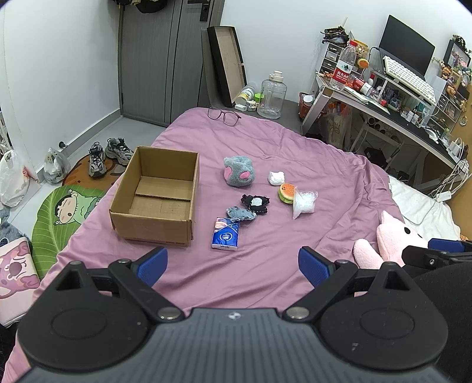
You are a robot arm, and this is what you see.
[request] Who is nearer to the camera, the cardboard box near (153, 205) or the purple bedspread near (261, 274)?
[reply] purple bedspread
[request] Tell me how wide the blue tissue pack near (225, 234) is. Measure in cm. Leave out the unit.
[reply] 5
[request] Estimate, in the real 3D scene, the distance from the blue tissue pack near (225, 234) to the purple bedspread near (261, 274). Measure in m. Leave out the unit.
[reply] 0.11
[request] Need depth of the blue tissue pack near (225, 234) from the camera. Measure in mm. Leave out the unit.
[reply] 449
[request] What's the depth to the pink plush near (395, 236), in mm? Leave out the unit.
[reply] 460
